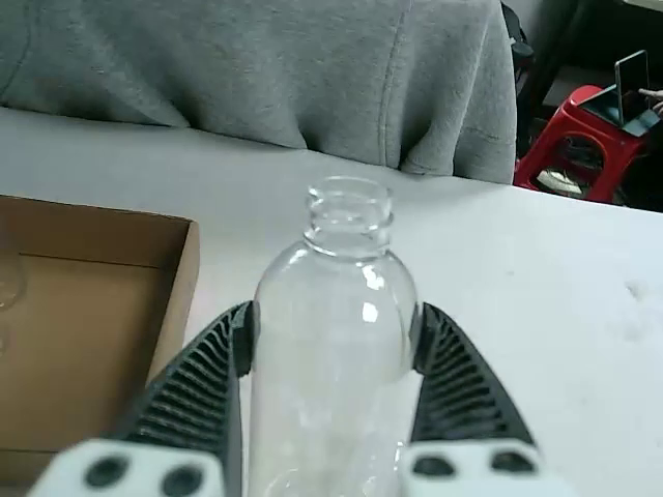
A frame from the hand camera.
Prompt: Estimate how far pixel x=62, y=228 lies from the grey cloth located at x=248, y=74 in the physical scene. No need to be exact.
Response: About 19 centimeters

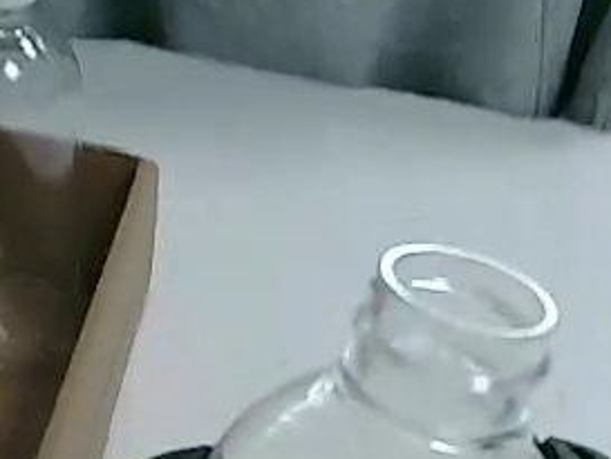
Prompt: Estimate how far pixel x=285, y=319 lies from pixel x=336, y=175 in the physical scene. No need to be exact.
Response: About 10 centimeters

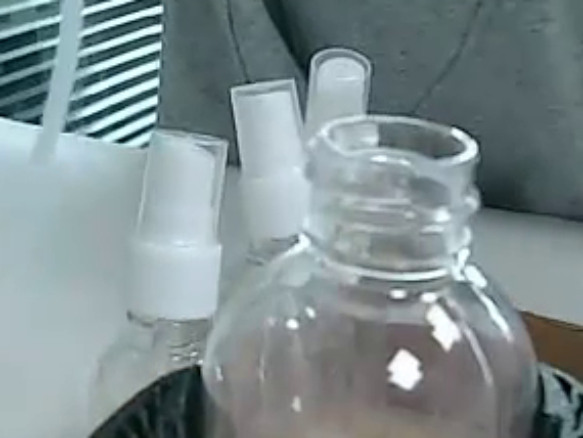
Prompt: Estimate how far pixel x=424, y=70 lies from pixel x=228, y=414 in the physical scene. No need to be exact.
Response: About 37 centimeters

